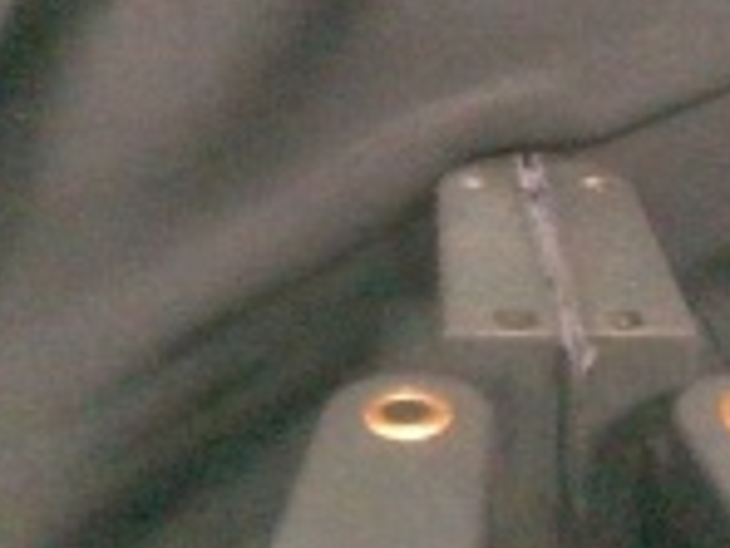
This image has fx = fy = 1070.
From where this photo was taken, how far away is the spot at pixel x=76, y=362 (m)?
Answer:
About 0.118 meters from the camera.
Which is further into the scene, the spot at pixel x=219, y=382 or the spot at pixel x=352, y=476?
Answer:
the spot at pixel x=219, y=382
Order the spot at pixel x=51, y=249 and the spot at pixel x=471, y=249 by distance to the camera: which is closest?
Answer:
The spot at pixel x=471, y=249 is closer.
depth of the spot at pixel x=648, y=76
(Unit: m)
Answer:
The spot at pixel x=648, y=76 sits about 0.115 meters away.
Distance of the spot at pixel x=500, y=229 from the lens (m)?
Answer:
Estimated at 0.096 meters.
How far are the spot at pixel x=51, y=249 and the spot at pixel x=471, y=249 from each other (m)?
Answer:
approx 0.051 meters
